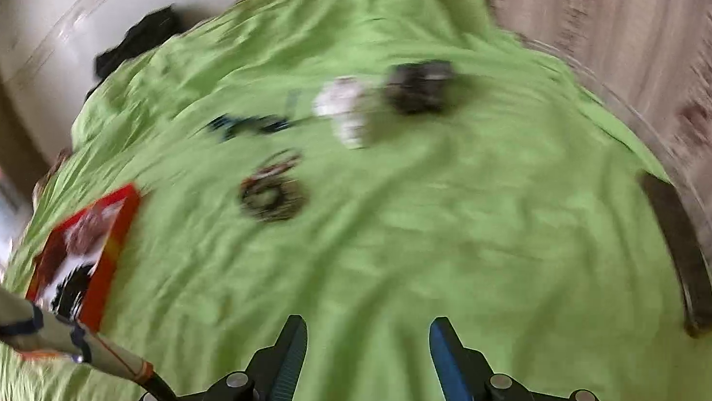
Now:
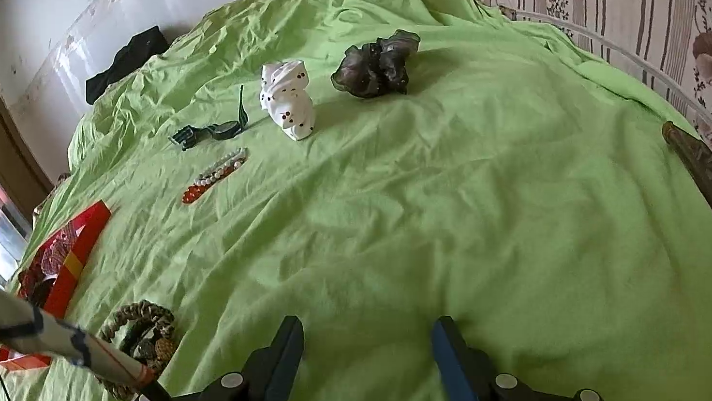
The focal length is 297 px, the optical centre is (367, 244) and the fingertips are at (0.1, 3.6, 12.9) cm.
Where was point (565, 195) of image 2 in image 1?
[561, 219]
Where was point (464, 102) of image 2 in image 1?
[492, 133]
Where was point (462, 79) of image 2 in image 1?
[488, 109]
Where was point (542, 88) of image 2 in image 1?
[552, 126]
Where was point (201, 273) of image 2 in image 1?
[294, 263]
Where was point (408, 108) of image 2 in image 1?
[447, 131]
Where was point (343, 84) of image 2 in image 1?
[389, 100]
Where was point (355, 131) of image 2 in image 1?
[406, 146]
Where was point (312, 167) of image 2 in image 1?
[382, 178]
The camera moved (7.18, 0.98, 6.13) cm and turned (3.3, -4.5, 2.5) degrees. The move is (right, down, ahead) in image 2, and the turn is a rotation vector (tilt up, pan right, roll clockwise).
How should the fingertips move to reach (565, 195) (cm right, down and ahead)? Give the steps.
Match in image 1: (561, 219)
Lens distortion: too large to triangulate
Depth: about 13.5 cm
Right of the camera: about 10.8 cm
Down from the camera: about -2.7 cm
Offset = (right, down, depth) - fingertips = (10.8, -2.7, 13.5) - (0.1, 3.6, 12.9) = (10.7, -6.3, 0.6) cm
If I closed now, would that point be between the fingertips? no
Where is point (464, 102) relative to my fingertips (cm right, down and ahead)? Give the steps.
Match in image 1: (492, 133)
Lens distortion: too large to triangulate
Depth: about 22.8 cm
Right of the camera: about 8.4 cm
Down from the camera: about -12.4 cm
Offset = (right, down, depth) - fingertips = (8.4, -12.4, 22.8) - (0.1, 3.6, 12.9) = (8.3, -16.0, 9.9) cm
If I closed now, would that point be between the fingertips? no
